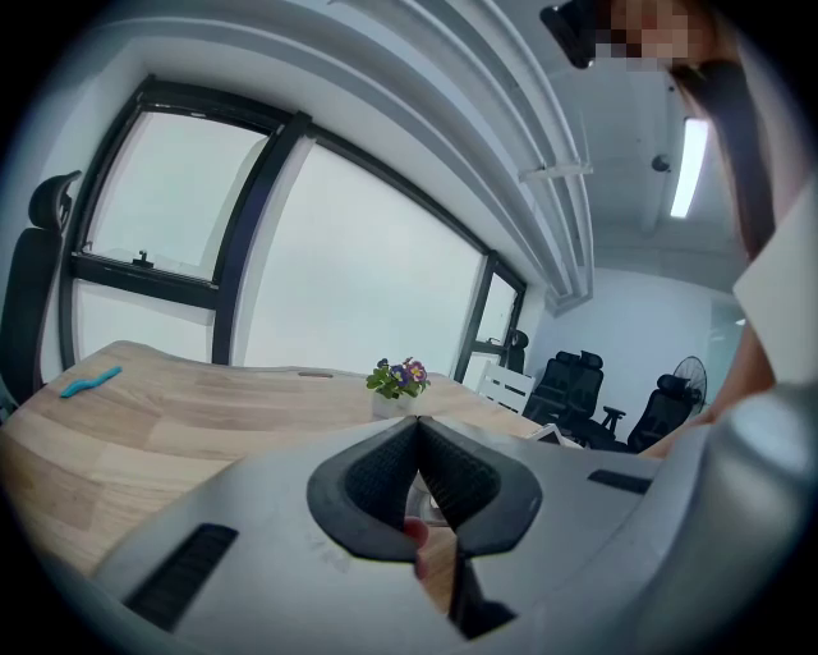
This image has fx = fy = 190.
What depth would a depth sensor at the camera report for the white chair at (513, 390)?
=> 116.3 centimetres
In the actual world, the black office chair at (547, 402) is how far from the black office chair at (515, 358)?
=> 45.0 centimetres
